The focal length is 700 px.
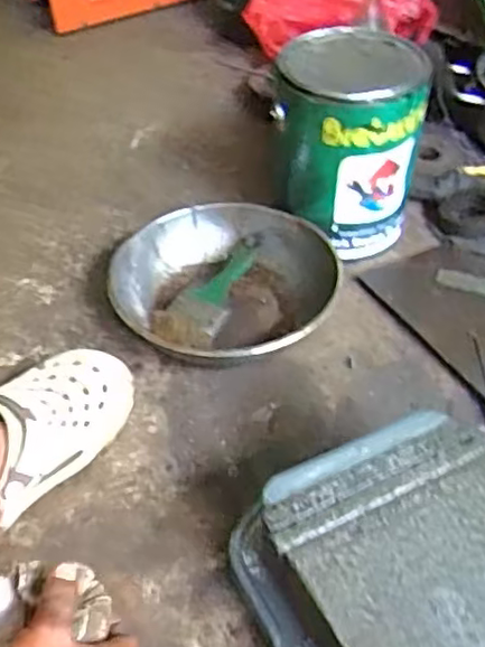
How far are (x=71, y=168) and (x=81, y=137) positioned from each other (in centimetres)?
9.0

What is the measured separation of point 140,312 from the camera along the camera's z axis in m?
0.802

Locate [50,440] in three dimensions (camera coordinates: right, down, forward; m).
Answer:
(-0.171, 0.105, 0.618)

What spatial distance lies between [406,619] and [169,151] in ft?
2.724

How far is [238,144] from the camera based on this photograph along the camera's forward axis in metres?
1.068

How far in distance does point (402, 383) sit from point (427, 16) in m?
0.713

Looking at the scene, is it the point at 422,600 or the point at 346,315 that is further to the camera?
the point at 346,315

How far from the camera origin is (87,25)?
4.648ft

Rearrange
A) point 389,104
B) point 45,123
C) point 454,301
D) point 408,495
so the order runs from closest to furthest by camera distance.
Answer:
point 408,495
point 389,104
point 454,301
point 45,123

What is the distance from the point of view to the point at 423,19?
1.171 meters

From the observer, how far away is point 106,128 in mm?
1147

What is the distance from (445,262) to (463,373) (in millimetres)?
186

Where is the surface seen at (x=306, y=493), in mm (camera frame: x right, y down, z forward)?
(46, 122, 496)

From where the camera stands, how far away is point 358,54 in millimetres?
801

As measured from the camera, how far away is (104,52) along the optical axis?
1386 mm

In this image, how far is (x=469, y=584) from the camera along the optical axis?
441 mm

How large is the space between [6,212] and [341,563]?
73.6cm

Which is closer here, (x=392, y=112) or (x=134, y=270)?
(x=392, y=112)

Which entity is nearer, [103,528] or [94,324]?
[103,528]

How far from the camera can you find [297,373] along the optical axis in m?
0.744

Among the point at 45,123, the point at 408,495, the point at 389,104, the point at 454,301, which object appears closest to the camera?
the point at 408,495

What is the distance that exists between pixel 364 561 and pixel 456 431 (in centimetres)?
13.9

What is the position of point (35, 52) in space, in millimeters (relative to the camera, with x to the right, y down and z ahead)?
(-400, -519, 1412)
